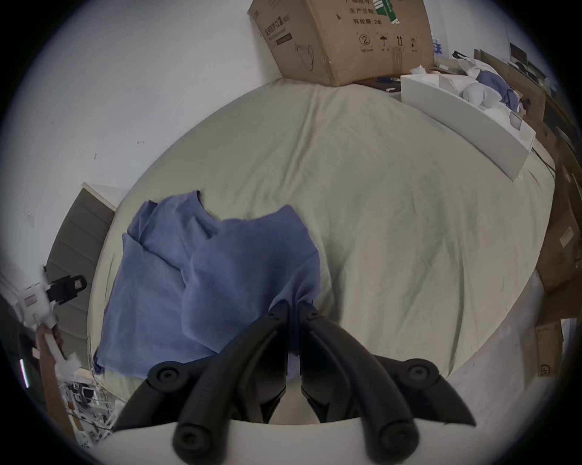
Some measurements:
camera distance difference the spot at pixel (161, 247) vs the spot at pixel (204, 328):
13 cm
the spot at pixel (351, 296)/the spot at pixel (369, 97) farther from lens:
the spot at pixel (369, 97)
camera range to the spot at pixel (373, 205):
16 cm
farther from viewpoint the spot at pixel (337, 162) vs the spot at pixel (317, 269):
the spot at pixel (337, 162)
line length the spot at pixel (369, 97) to the spot at pixel (317, 269):
40 cm
